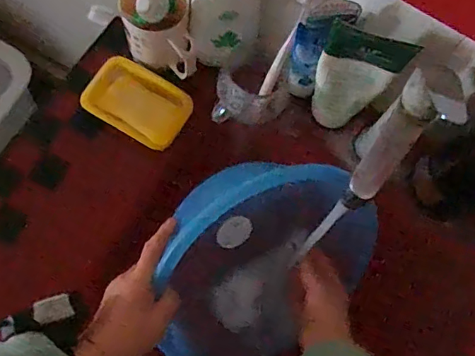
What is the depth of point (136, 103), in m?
0.59
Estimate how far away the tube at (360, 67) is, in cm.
55.6
